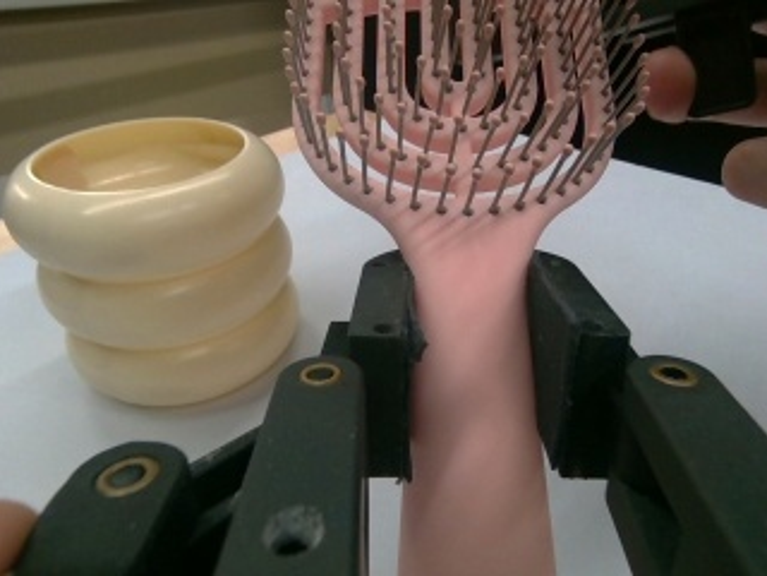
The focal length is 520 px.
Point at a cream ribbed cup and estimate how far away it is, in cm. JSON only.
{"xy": [142, 202], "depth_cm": 17.6}
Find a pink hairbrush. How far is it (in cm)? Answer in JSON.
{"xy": [418, 150], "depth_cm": 9.8}
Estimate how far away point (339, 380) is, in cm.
7.1
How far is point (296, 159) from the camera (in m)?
0.46
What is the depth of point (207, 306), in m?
0.20
